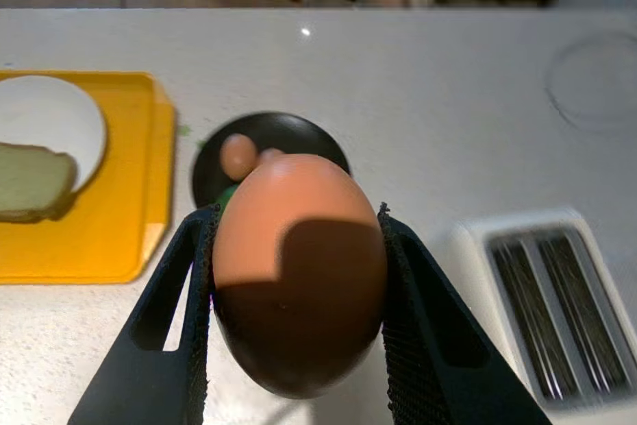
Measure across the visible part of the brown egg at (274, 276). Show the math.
Real span ≈ 3.7 cm
Edge pixels: (214, 276), (385, 276)
Span in pixels = 385 - 214 = 171 px
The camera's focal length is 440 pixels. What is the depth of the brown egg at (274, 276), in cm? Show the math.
Depth = focal length × real span / span in pixels = 440 × 3.7 / 171 = 9.5 cm
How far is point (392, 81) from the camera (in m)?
0.62
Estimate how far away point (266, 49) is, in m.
0.64
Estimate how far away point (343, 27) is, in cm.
65.6
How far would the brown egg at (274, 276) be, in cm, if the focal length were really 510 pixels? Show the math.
Depth = focal length × real span / span in pixels = 510 × 3.7 / 171 = 11.0 cm
